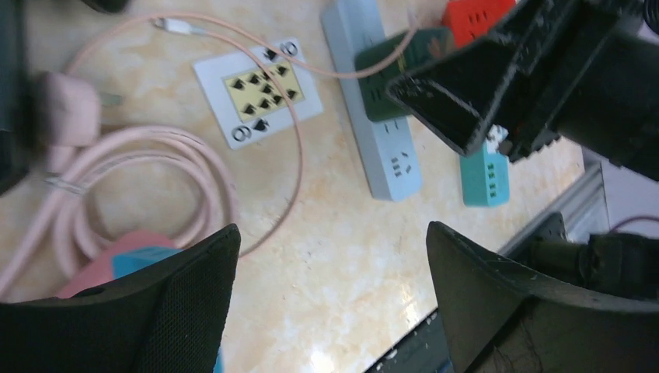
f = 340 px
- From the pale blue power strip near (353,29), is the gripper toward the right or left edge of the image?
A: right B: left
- B
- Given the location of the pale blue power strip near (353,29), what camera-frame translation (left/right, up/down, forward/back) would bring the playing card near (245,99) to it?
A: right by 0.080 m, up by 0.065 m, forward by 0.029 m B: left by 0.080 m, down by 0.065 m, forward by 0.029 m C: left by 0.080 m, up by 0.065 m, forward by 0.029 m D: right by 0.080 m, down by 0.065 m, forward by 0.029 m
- A
